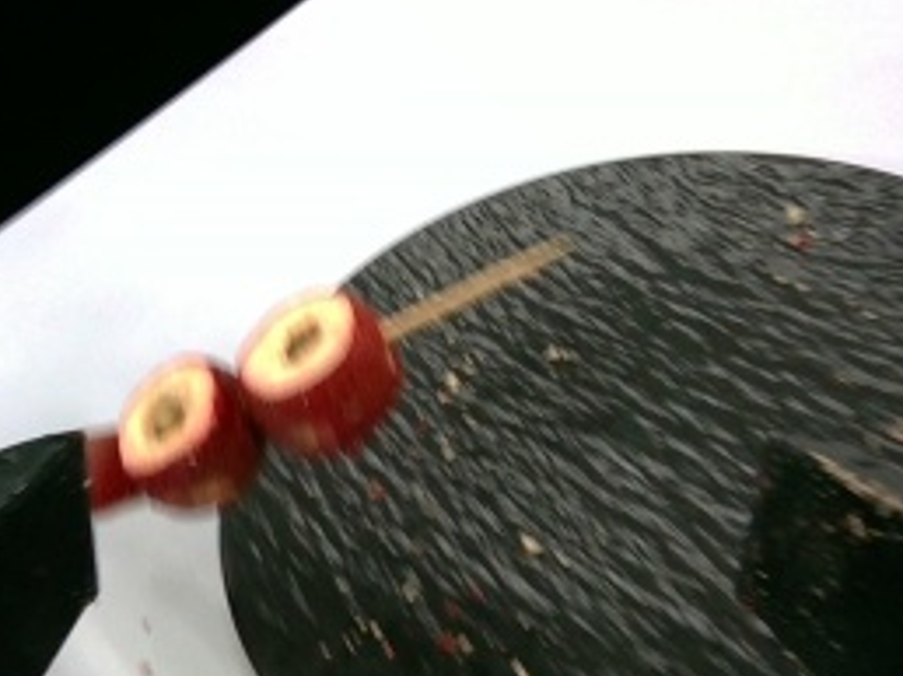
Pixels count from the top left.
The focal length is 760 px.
I need the width of the fruit located at (190, 439). Answer in cm.
Answer:
3.1
